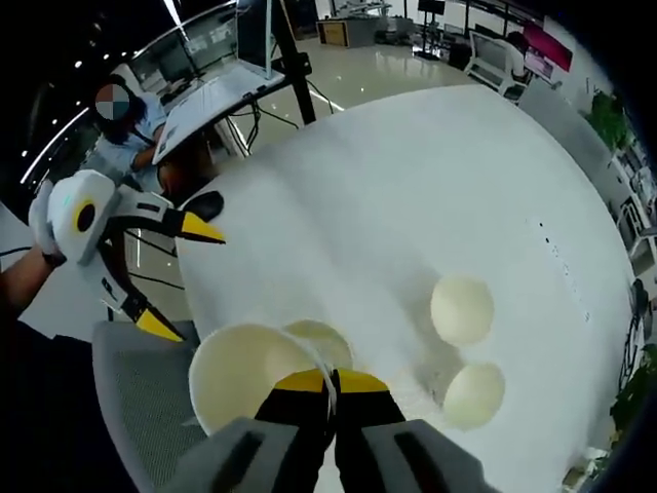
Where along the depth axis is point (x=459, y=185), counting from the camera (m)? Number only. Answer: 0.303
Where along the depth axis is point (x=264, y=103), counting from the camera (m)? Number only. Answer: 1.755
Where along the depth axis is point (x=283, y=93), counting from the camera (m)? Number only. Answer: 1.785
Where along the depth axis is point (x=225, y=107), counting from the camera (m)? Number only. Answer: 0.243
Where along the depth axis is point (x=384, y=196), counting from the camera (m)? Number only. Answer: 0.310
